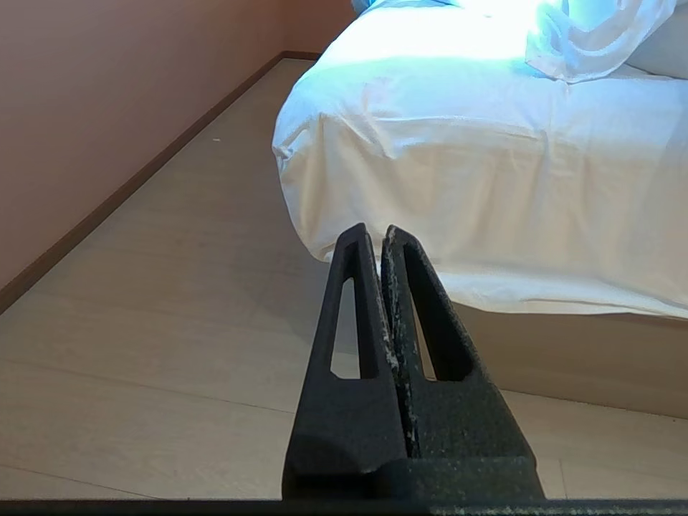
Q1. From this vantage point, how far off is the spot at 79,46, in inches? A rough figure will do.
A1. That's 47 inches.

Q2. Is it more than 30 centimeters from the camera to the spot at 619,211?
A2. yes

